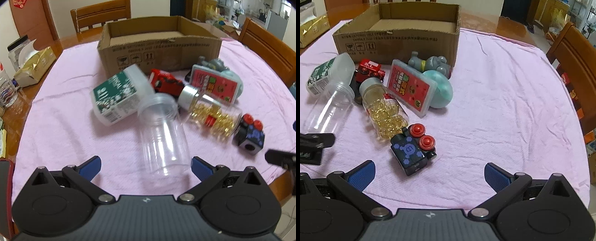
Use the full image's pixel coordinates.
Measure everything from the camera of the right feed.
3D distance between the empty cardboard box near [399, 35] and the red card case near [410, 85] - 10.4 cm
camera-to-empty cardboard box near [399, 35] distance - 26.1 cm
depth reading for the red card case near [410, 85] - 24.1 cm
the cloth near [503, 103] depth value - 28.9 cm
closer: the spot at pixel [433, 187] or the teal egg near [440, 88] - The spot at pixel [433, 187]
